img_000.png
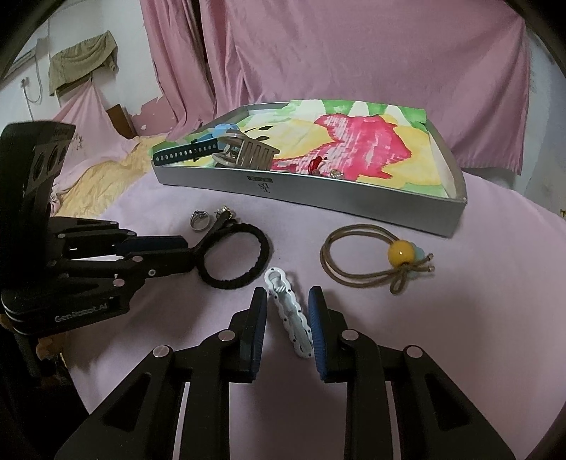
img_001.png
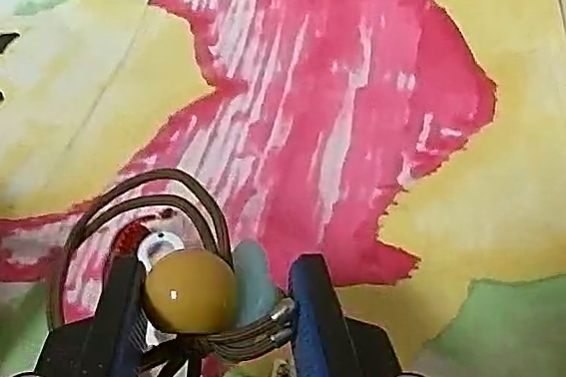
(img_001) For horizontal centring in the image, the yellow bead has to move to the right.
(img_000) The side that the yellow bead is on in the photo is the right.
